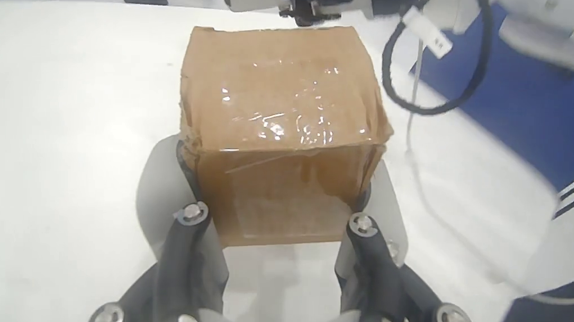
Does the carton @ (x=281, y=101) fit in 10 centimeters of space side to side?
yes
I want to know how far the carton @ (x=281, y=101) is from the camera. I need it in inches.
4 inches
